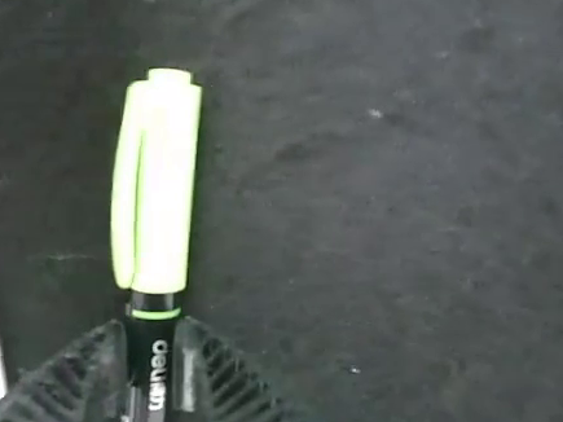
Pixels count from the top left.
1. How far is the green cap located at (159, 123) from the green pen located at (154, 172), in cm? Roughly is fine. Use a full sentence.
distance from the green cap located at (159, 123) to the green pen located at (154, 172) is roughly 1 cm
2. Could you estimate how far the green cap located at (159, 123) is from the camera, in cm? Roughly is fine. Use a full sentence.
The range from the camera to the green cap located at (159, 123) is 11 cm.
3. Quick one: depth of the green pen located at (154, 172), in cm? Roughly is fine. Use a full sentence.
The estimated depth of the green pen located at (154, 172) from the camera is 12 cm.
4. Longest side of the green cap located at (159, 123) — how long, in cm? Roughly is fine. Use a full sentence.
The physical length of the green cap located at (159, 123) comes to roughly 4 cm.
